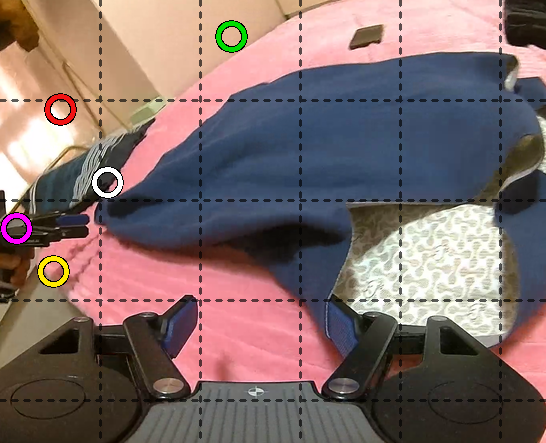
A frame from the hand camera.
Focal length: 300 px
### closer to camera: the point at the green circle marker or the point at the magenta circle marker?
the point at the magenta circle marker

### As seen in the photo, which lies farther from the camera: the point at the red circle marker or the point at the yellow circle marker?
the point at the red circle marker

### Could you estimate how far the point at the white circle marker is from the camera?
around 64.5 cm

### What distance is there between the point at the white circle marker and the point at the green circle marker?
around 111.0 cm

